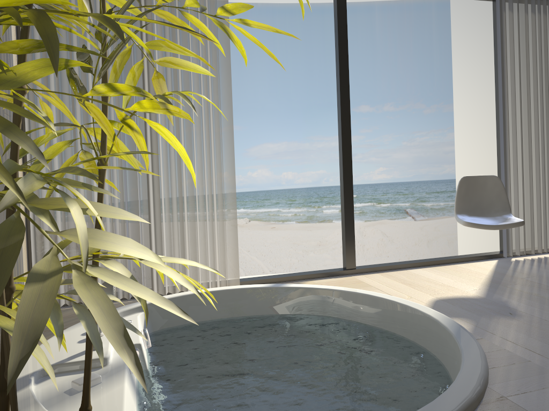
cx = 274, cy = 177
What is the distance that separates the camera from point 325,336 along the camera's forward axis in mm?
2119

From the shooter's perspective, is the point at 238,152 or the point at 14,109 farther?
the point at 238,152

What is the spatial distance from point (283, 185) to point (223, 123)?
10.8 m

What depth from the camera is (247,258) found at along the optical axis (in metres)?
13.7

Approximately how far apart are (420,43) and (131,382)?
13.9 meters

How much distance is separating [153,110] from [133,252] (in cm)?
17

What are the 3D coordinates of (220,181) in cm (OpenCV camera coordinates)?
(-34, 3, 299)

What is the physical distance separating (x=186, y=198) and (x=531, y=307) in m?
2.03

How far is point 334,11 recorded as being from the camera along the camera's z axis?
11.1ft

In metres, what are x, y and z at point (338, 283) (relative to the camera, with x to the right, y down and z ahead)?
(0.36, 0.59, 2.63)

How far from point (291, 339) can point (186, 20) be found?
1960 millimetres

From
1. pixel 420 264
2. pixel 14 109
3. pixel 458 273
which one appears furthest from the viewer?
pixel 420 264

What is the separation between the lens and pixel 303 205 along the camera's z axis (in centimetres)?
1389

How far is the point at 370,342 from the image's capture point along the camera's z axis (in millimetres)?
2036

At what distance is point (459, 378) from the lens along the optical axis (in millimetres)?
1367

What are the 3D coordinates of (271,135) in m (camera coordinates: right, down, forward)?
(-0.09, -1.22, 13.75)

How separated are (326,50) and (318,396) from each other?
13.2 m

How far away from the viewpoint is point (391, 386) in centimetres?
162

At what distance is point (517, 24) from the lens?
3.63 m

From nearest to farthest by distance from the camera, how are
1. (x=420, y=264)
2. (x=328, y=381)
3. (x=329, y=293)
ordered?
(x=328, y=381), (x=329, y=293), (x=420, y=264)

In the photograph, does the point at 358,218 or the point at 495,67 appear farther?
the point at 358,218

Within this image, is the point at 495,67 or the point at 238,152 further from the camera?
the point at 238,152

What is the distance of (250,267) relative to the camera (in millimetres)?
13703
